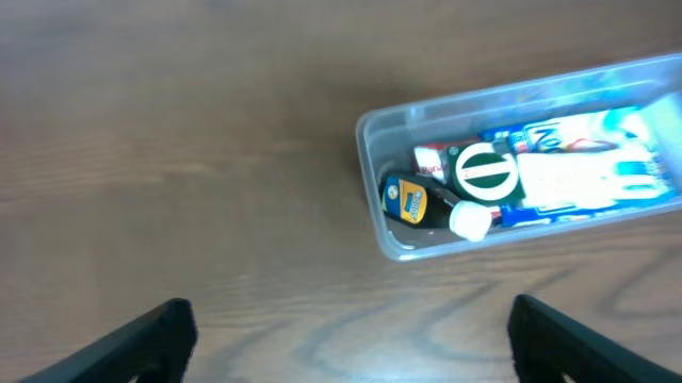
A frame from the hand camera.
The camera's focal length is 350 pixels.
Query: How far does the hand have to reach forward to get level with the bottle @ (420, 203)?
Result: 0.205 meters forward.
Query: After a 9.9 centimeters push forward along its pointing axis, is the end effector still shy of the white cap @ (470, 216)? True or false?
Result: true
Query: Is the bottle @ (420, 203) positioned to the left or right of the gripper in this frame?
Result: Easy: right.
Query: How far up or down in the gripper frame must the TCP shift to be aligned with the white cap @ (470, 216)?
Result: You'd move 0.068 meters down.
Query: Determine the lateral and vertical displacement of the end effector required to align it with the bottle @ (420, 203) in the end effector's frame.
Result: Move the gripper 0.069 meters right and 0.074 meters down.
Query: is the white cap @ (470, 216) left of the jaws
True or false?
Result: false
